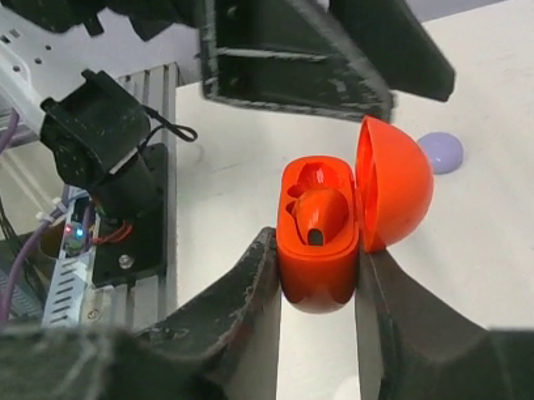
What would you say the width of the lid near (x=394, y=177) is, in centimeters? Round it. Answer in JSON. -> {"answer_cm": 2}
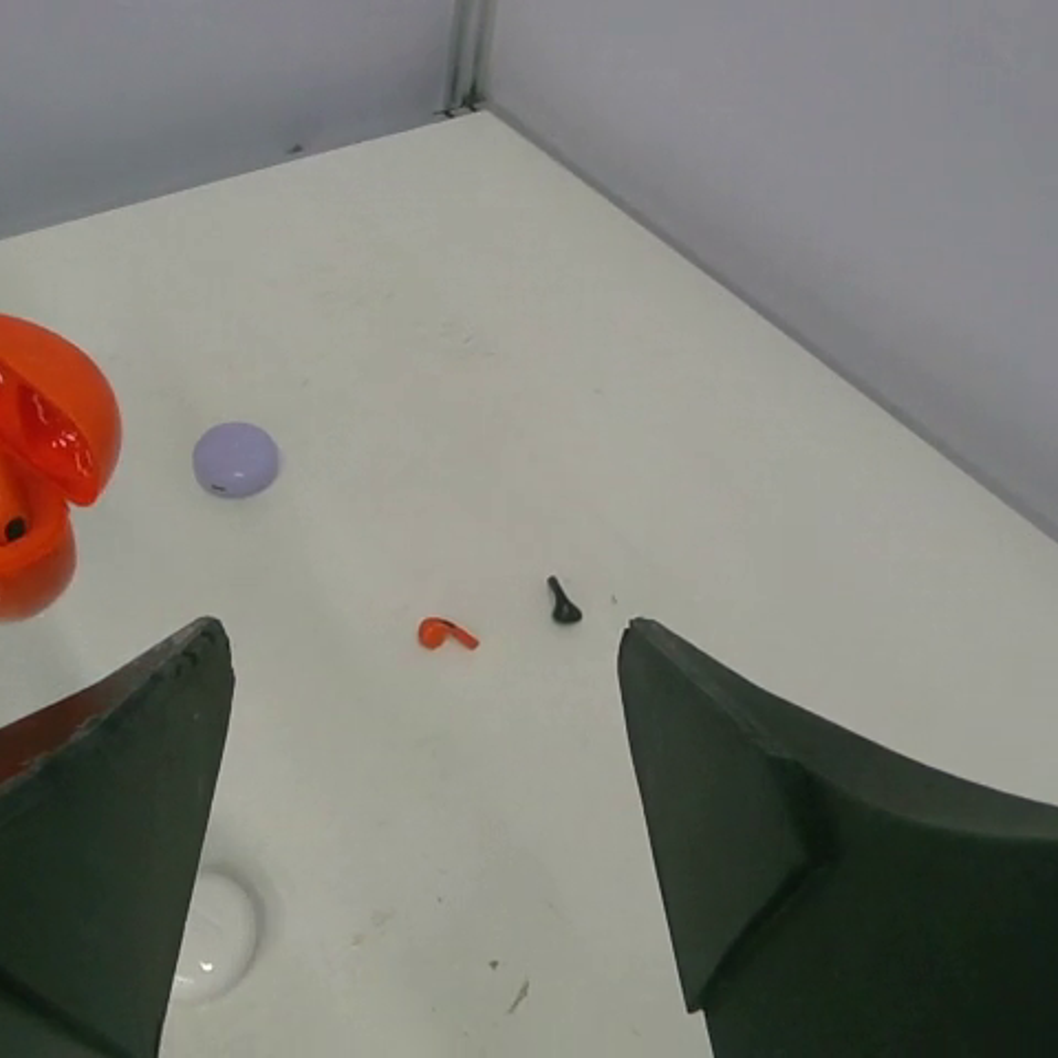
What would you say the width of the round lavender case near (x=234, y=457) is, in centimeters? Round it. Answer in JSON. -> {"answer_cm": 5}
